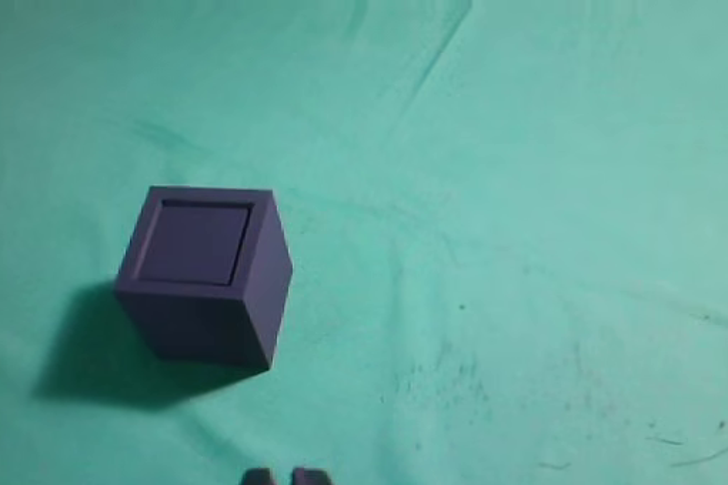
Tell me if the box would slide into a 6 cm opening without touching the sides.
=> Nope.
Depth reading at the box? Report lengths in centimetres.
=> Roughly 42.4 cm.
